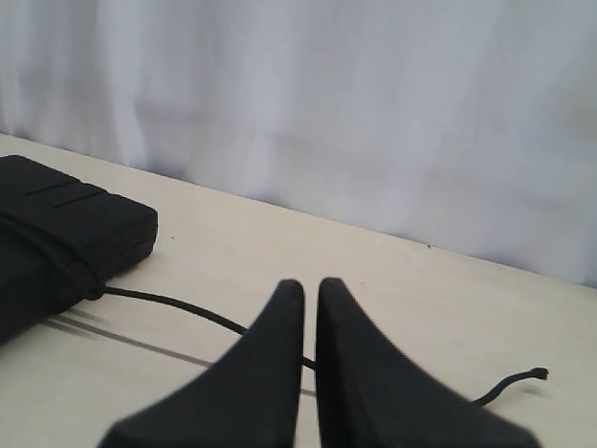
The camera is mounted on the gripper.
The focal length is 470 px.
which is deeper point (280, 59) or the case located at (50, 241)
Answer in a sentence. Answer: Point (280, 59) is the farther one.
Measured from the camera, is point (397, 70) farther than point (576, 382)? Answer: Yes.
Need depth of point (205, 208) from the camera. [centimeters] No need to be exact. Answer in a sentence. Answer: I'd say 69 cm.
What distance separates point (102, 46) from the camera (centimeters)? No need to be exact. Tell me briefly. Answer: 70 cm, roughly.
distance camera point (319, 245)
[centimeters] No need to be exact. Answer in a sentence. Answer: That's 67 cm.
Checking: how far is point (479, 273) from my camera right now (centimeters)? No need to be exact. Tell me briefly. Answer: Looks like 70 cm.
